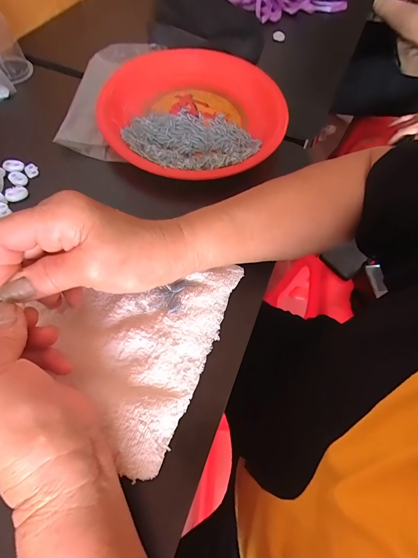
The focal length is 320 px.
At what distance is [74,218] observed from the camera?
18.9 cm

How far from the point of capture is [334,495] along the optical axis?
0.199 meters

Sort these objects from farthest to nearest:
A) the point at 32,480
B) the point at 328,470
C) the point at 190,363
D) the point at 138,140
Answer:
the point at 138,140 > the point at 190,363 > the point at 328,470 > the point at 32,480

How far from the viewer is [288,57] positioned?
77.4cm

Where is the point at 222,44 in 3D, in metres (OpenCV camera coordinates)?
(0.019, -0.342, 0.468)

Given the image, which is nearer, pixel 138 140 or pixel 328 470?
pixel 328 470

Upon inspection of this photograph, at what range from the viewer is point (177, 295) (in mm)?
276

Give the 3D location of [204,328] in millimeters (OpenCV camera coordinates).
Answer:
(-4, 41, 267)

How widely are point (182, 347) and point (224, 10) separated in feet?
1.619

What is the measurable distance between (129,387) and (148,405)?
0.020 meters

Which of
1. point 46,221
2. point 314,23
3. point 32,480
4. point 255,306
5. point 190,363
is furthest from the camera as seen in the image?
point 314,23

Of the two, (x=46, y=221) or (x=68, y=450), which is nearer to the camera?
(x=68, y=450)

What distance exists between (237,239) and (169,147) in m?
0.199

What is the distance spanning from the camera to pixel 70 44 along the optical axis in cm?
59.9

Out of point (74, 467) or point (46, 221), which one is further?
point (46, 221)

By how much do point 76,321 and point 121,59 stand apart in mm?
418

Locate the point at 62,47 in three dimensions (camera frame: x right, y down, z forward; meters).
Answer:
(-0.268, -0.423, 0.586)

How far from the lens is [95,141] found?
1.282 feet

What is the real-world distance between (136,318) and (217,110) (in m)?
0.309

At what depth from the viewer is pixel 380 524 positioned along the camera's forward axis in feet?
0.543

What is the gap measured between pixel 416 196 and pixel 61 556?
1.149 feet

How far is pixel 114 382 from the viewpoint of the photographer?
0.784 ft

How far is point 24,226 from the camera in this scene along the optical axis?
0.192 metres
